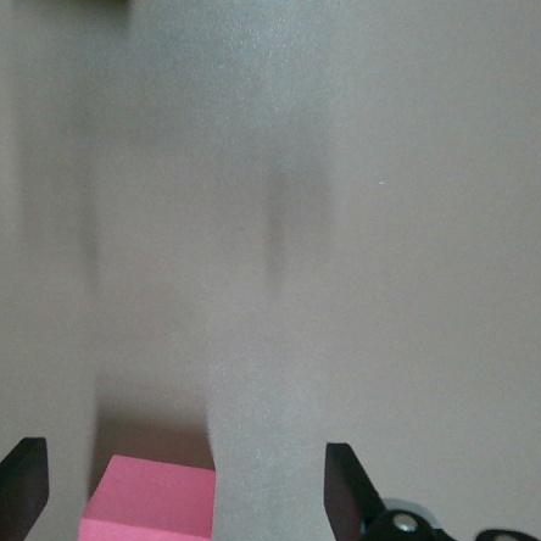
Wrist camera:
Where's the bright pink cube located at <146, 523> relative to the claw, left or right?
left
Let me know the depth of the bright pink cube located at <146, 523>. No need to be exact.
8 inches
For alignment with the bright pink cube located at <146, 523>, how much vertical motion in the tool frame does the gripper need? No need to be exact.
2 inches down
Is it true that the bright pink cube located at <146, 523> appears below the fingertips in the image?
yes
